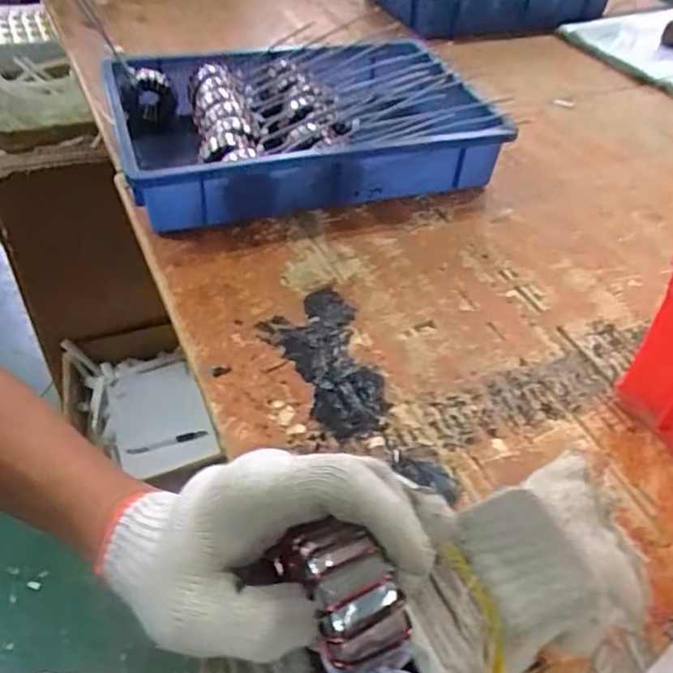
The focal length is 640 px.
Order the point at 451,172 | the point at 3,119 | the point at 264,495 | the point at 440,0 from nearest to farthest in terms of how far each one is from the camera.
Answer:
the point at 264,495, the point at 451,172, the point at 440,0, the point at 3,119

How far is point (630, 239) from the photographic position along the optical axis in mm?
733

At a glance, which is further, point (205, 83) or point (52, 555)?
point (52, 555)

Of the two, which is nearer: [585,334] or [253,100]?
[585,334]

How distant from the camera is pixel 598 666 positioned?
1.283 ft

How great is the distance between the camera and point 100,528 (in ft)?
1.02

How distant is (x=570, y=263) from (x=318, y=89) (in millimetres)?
347

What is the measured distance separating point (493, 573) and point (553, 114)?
0.81 m

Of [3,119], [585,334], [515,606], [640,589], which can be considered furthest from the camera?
[3,119]

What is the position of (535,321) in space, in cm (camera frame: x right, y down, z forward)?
(19.4, -1.5, 62.0)

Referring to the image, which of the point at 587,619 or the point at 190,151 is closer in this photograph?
the point at 587,619

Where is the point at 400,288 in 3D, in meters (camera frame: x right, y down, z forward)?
(0.062, -0.047, 0.621)

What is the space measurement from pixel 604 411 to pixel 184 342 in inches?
14.52

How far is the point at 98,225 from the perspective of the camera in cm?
106.7

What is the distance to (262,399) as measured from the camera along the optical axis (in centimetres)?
52.2

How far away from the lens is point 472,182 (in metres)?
0.75

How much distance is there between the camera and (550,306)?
2.083 feet

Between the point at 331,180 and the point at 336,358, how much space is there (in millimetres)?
213

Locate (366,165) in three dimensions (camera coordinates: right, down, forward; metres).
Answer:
(0.030, -0.175, 0.651)

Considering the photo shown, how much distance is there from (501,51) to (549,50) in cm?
9.1

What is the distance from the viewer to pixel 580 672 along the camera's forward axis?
38.9 centimetres

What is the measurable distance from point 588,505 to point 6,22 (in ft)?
6.07

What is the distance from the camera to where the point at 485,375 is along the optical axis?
55.6 centimetres
